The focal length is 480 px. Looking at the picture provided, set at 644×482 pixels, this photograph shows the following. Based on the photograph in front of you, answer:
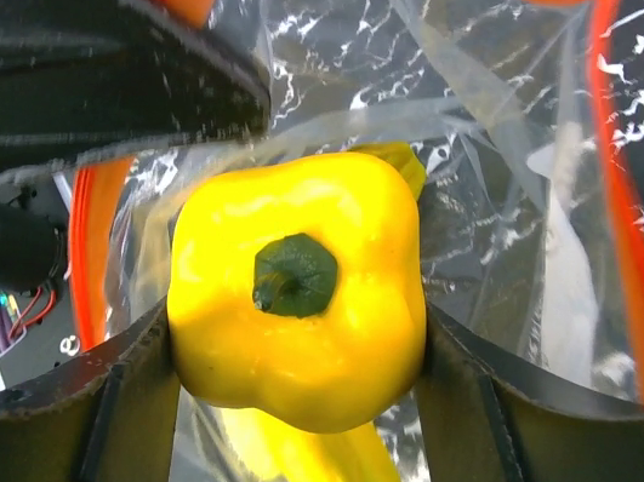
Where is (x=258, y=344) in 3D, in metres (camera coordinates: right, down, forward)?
(-0.014, 0.024, 0.107)

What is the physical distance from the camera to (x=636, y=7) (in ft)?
0.938

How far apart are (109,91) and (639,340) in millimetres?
270

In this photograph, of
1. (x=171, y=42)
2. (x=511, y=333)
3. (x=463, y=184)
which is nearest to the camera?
(x=171, y=42)

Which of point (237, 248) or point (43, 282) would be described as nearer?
point (237, 248)

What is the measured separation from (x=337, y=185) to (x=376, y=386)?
4.5 centimetres

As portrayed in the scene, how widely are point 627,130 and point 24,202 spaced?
0.440 m

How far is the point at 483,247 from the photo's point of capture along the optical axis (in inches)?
11.05

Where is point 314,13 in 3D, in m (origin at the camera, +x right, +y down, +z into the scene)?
(-0.006, -0.169, 0.353)

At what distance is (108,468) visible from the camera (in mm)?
76

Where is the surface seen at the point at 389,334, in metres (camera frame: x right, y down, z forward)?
(0.015, 0.020, 0.104)

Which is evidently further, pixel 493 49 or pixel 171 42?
pixel 493 49

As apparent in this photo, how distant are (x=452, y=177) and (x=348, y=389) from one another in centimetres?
21.8

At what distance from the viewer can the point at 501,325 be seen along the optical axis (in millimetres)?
269

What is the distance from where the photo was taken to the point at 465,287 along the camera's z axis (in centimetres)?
27.9

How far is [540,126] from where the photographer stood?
0.941 feet

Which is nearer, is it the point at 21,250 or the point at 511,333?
the point at 511,333

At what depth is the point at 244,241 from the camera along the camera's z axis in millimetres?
111

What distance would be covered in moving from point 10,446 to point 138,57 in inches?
2.81

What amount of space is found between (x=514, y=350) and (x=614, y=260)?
7.2cm

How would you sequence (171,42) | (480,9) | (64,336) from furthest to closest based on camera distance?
(64,336)
(480,9)
(171,42)

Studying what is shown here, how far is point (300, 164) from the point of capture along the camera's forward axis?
113mm

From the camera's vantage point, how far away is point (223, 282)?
11.0 cm
